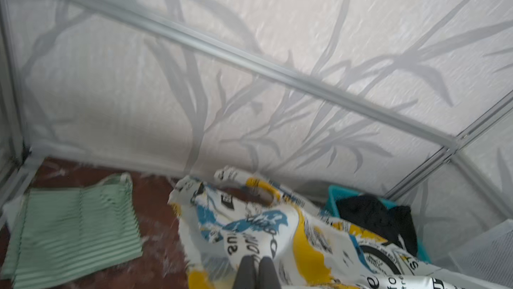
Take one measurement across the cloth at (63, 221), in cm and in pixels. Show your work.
Real span ≈ 18.0 cm
Edge pixels: (53, 188), (81, 276)
Span in the image = √((81 − 53)² + (276 − 188)²) = 92 px
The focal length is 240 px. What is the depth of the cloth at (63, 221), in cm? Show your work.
Distance = focal length × real span / span in the image = 240 × 18.0 / 92 = 47.0 cm
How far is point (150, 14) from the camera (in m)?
0.440
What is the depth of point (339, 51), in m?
0.555
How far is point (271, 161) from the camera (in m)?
0.770
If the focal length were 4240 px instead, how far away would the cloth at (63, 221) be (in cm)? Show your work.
Distance = focal length × real span / span in the image = 4240 × 18.0 / 92 = 829.6 cm
